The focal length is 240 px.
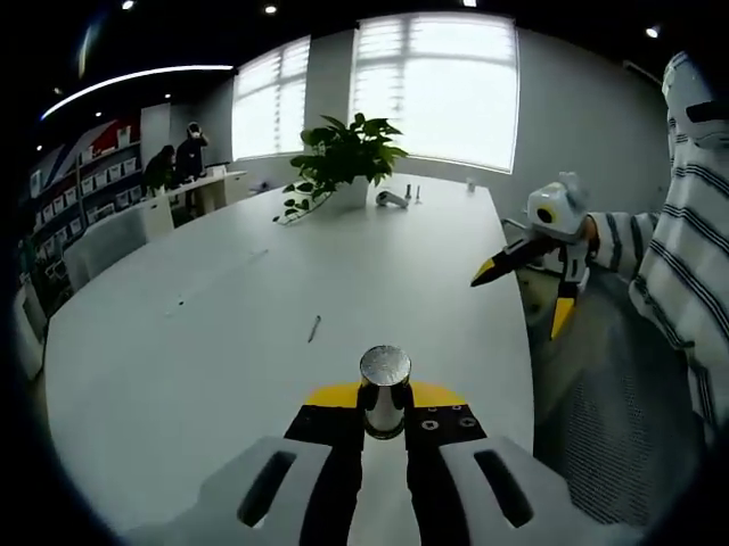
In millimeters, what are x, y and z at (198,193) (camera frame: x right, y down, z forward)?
(-2708, -1250, 2674)

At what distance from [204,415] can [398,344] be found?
266 mm

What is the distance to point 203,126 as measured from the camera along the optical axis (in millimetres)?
3045

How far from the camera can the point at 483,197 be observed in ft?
4.293

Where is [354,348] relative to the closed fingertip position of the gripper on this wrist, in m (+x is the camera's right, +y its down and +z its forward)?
(-0.037, 0.034, 0.187)

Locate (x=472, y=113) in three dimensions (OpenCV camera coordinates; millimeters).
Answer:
(888, -1596, 1812)

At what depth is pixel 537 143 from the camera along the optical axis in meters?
1.662

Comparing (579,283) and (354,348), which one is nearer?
(579,283)

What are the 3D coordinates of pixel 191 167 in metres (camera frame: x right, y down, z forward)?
(-2.750, -1.605, 2.429)

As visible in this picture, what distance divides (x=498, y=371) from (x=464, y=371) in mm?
49

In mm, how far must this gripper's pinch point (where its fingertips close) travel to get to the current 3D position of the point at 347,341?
204

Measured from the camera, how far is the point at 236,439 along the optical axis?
6.74 inches

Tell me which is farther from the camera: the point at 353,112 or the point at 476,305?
the point at 353,112

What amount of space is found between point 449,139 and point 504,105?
70.1 cm

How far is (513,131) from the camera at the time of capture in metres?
1.754

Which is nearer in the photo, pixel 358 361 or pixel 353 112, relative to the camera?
pixel 358 361

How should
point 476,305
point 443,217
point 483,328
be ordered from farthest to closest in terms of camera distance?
1. point 443,217
2. point 476,305
3. point 483,328

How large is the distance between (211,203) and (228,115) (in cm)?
174.8

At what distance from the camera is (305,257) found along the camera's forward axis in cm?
51.5

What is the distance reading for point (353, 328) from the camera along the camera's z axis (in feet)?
1.099

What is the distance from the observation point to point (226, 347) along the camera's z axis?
27.6cm

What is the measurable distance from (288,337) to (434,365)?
0.198 meters

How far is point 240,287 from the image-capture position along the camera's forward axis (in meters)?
0.403

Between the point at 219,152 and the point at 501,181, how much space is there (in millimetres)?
4460

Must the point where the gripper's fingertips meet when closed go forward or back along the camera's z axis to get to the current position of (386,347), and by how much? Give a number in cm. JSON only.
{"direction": "back", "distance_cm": 2.0}

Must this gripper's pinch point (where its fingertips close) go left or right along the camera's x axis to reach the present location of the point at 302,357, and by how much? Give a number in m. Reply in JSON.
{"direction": "left", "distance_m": 0.102}

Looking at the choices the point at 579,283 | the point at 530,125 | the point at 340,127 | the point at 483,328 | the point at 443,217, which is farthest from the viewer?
the point at 530,125
